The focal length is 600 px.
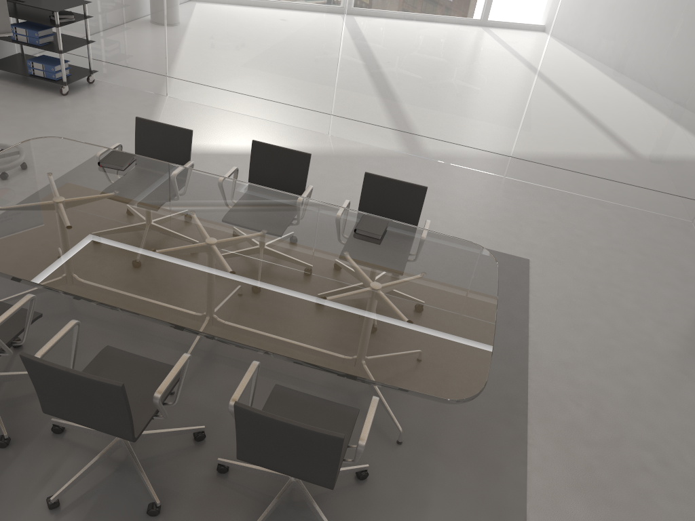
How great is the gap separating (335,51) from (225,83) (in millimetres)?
1281

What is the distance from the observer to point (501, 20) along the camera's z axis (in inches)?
212

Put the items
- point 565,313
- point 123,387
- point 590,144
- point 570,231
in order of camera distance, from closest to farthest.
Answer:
point 123,387 → point 565,313 → point 570,231 → point 590,144

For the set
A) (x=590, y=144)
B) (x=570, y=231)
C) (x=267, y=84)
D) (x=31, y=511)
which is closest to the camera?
(x=31, y=511)

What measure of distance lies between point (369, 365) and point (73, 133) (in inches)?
170

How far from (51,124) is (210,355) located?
3.49 meters

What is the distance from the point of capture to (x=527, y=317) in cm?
422

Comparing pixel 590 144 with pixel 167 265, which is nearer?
pixel 167 265

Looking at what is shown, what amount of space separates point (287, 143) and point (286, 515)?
4.10m

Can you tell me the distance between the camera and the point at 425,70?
5.79 meters

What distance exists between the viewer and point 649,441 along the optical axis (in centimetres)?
342

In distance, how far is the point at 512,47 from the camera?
5.49 meters

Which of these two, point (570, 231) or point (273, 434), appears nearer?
point (273, 434)

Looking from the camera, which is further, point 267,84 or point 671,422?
point 267,84

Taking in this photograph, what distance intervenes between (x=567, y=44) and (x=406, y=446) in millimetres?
4002

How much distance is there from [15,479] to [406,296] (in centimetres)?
197

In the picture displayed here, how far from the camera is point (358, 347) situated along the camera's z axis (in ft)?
8.69

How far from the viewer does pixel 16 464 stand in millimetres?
2745

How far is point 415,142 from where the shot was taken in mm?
6199

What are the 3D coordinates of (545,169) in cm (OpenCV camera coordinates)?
(197, -91, 599)

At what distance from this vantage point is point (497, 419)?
3.39 metres

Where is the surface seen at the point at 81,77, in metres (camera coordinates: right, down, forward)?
(-2.83, -1.94, 6.39)

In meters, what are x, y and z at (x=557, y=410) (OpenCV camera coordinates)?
(1.23, 0.88, 3.52)
